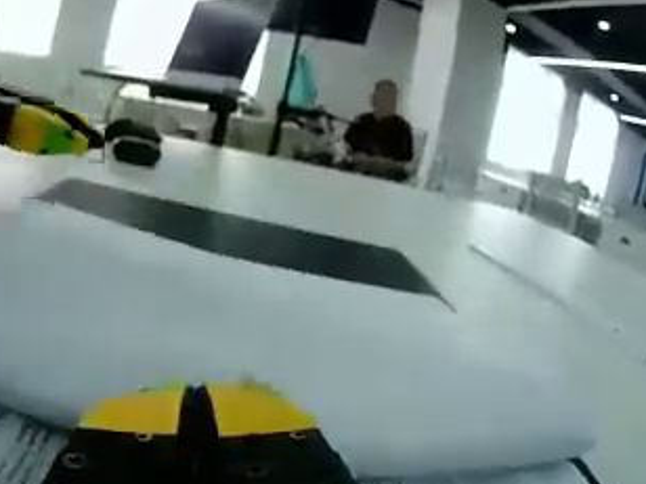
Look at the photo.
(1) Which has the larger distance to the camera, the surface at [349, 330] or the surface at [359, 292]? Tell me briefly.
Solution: The surface at [359, 292] is farther.
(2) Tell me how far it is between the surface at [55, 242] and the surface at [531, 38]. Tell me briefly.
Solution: Approximately 616.4 cm.
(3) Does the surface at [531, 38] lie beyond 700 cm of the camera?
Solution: nope
